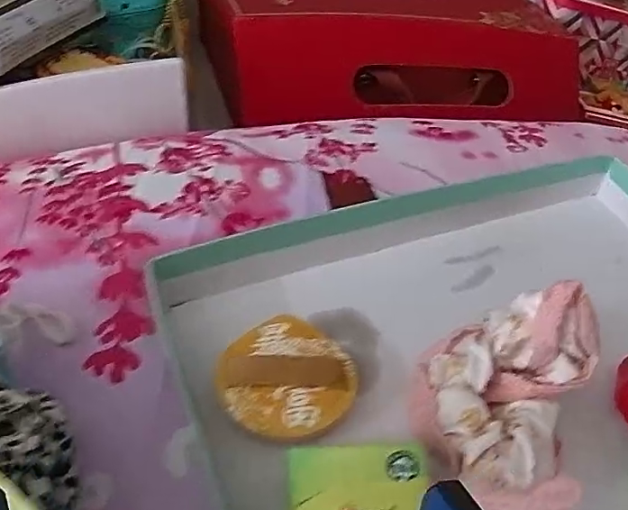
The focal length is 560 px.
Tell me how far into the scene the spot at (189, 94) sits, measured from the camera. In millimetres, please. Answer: I'd estimate 351 mm.
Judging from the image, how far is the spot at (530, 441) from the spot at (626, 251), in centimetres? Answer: 18 cm or so.
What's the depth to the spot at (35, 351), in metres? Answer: Its depth is about 0.21 m.
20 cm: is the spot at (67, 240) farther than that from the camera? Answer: Yep
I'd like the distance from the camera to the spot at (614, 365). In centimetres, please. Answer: 23 cm, roughly.
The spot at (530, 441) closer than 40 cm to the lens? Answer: Yep
